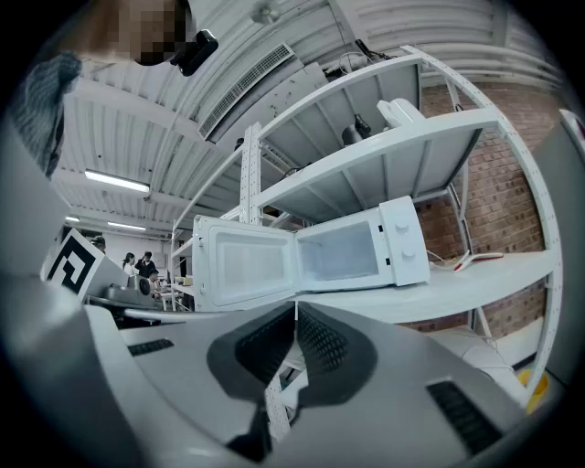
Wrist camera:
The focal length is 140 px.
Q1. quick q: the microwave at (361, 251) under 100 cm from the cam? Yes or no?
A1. yes

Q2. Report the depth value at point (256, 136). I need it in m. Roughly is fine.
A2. It's roughly 0.67 m from the lens.

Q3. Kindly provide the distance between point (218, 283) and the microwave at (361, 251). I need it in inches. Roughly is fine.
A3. About 25 in apart.

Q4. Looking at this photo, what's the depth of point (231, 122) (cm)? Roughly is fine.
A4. About 114 cm from the camera.

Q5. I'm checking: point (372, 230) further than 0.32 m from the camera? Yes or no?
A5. yes

